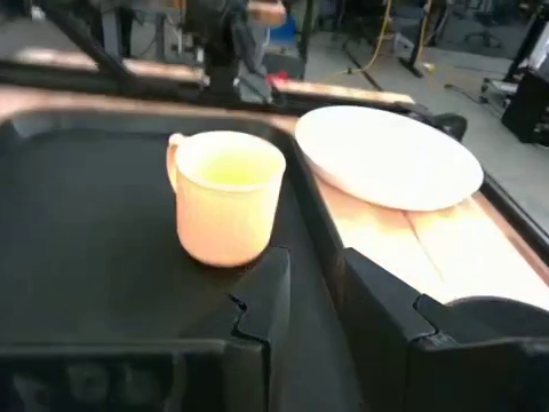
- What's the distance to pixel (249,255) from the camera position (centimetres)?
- 31.8 cm.
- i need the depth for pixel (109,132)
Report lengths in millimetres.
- 482 mm.
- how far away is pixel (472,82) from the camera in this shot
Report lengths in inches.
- 153.0 in.
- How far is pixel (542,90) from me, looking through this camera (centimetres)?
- 268.1 cm.
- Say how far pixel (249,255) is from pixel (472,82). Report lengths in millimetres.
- 4377 mm.
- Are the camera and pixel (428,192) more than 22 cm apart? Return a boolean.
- True
